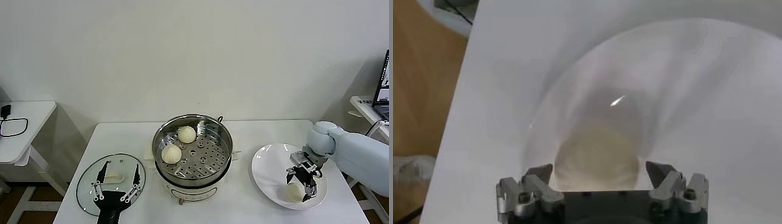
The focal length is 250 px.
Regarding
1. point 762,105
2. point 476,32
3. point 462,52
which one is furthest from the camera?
point 462,52

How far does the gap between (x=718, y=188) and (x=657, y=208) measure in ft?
0.427

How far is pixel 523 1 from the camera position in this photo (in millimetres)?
264

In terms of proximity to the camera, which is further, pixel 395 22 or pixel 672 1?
pixel 395 22

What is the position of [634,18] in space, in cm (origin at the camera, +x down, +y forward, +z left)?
(-9.3, 25.1, -4.7)

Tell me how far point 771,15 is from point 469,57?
0.997 feet

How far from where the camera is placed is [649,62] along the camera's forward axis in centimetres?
23.2

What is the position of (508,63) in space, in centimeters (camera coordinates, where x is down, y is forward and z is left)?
(-5.0, 26.8, 8.2)

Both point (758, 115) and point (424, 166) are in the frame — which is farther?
point (424, 166)

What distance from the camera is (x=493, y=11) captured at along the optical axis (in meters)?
0.269

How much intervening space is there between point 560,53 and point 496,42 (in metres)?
0.070

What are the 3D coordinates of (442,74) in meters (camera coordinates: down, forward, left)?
(-0.158, 1.062, 0.604)

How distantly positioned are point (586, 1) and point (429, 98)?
1.060 meters

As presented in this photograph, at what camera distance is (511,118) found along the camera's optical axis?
0.270 m

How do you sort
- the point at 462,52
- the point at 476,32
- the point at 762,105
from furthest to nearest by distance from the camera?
the point at 462,52 → the point at 476,32 → the point at 762,105

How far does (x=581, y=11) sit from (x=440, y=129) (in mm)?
1036

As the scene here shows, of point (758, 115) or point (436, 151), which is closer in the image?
point (758, 115)

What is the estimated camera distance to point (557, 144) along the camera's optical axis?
247 mm

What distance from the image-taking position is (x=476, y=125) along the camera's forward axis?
275 millimetres

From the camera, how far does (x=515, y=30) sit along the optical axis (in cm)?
26.6

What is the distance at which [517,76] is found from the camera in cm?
26.8

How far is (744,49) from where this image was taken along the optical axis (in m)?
0.218

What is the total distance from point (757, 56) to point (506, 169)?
266 mm
